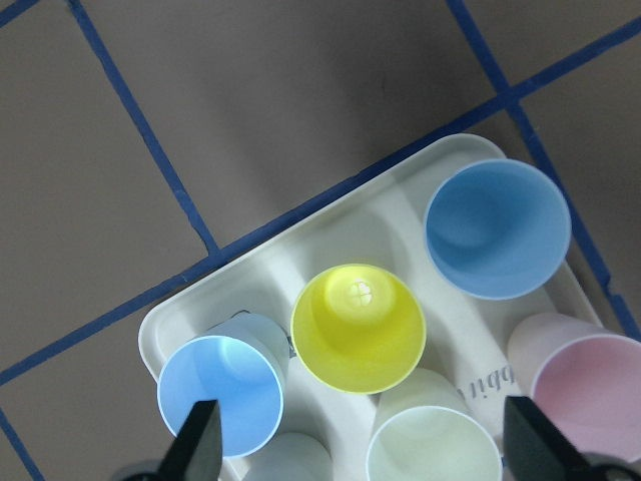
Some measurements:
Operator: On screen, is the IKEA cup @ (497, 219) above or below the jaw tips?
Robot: Above
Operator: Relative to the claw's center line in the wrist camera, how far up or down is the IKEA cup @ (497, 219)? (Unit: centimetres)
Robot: Up: 5.5cm
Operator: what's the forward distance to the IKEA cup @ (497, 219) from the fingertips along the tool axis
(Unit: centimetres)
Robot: 16.3cm
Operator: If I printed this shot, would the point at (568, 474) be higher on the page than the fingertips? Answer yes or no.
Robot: No
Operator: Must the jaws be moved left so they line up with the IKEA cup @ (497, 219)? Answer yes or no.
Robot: No
